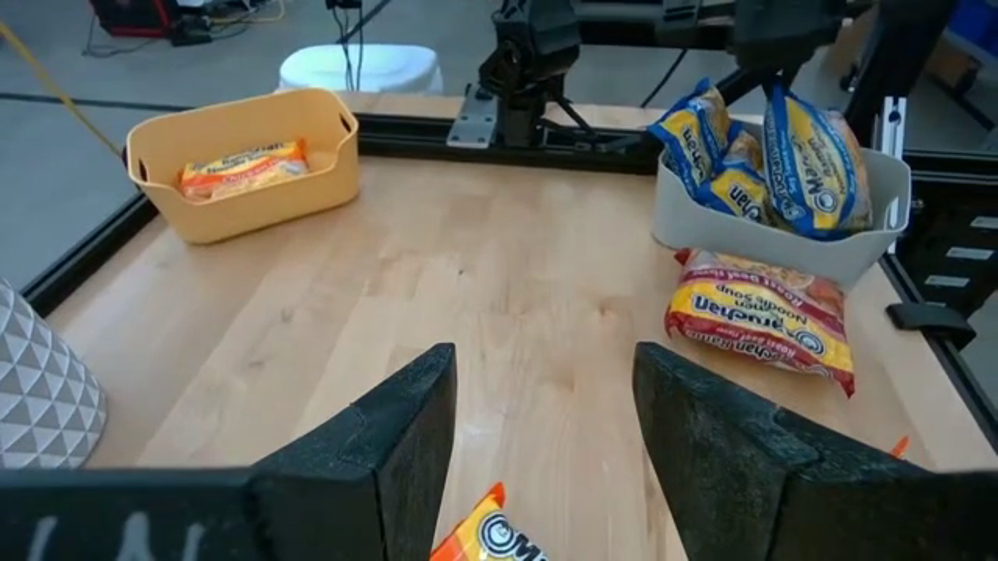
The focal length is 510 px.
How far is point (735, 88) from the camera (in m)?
0.497
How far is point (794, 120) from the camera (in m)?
0.408
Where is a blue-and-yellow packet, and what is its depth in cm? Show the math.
Position in the image: (816, 169)
Edge pixels: (804, 102), (825, 239)
Apparent size = sqrt((825 - 804)^2 + (239 - 102)^2) = 139 px
Physical size: about 11.3 cm
Depth = focal length * physical size / apparent size = 510 * 11.3 / 139 = 41.5 cm
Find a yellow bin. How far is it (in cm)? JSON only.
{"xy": [209, 133], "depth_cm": 52.9}
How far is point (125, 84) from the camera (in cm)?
275.6
